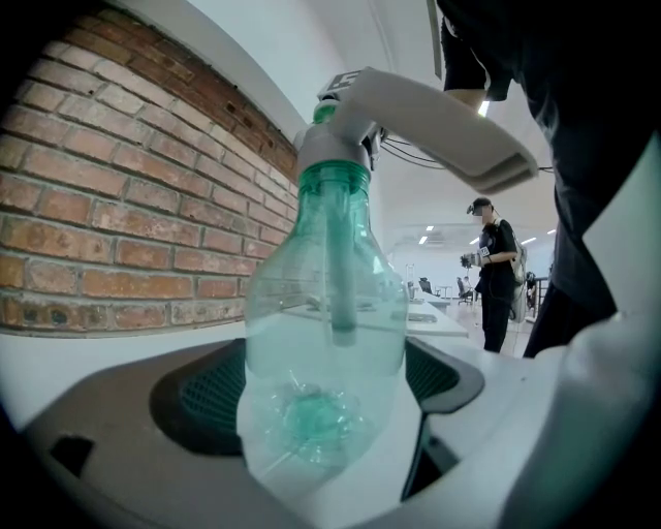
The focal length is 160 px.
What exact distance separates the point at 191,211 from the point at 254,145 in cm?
31.8

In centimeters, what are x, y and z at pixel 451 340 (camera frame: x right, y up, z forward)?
(30.9, -18.8, 31.5)

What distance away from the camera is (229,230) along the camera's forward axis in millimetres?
375

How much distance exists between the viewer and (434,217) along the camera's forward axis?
3.205 m

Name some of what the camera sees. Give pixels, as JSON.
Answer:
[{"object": "clear green spray bottle", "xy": [325, 311]}]

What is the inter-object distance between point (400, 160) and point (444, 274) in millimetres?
3526

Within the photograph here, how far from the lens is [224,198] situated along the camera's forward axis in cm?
35.3

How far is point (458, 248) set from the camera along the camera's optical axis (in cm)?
396.1

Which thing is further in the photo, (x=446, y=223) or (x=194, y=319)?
(x=446, y=223)

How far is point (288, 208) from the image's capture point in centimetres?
60.4

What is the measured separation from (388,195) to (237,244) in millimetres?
3374

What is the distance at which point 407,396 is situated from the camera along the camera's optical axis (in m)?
0.157

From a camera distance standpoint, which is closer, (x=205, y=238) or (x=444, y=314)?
(x=205, y=238)

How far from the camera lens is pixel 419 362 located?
6.5cm

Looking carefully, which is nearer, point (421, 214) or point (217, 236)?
point (217, 236)

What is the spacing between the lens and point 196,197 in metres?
0.284

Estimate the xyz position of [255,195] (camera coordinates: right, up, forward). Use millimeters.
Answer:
(-236, 226, 449)

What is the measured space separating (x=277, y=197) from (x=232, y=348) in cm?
57.9
